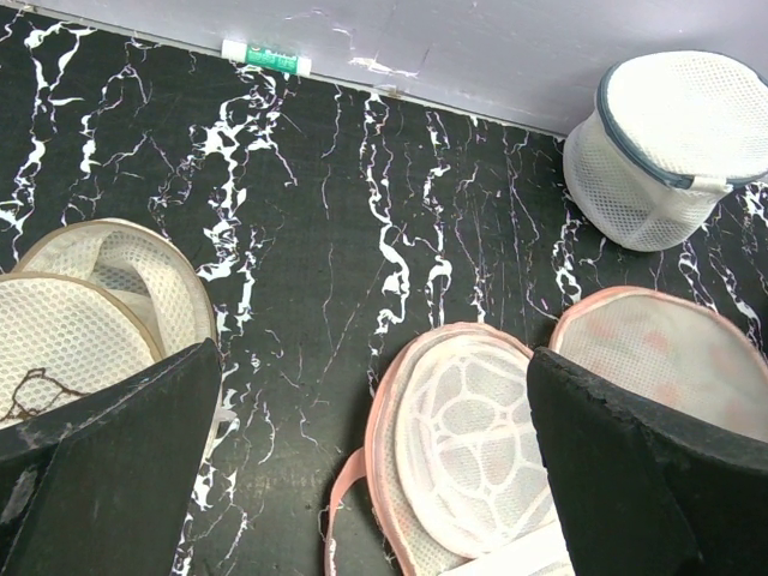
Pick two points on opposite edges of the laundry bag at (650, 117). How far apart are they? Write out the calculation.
Physical size ≈ 14.9 cm
Edges: (610, 68), (718, 200)
Apparent size = √((718 - 610)² + (200 - 68)²) = 171 px
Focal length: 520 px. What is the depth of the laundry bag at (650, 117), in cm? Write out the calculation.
Distance from the camera = focal length × physical size / apparent size = 520 × 14.9 / 171 = 45.3 cm
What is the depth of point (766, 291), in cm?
55.4
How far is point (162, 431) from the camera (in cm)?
11.1
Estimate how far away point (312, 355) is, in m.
0.38
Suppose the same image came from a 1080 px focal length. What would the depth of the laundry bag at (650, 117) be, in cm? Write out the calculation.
Distance from the camera = focal length × physical size / apparent size = 1080 × 14.9 / 171 = 94.1 cm
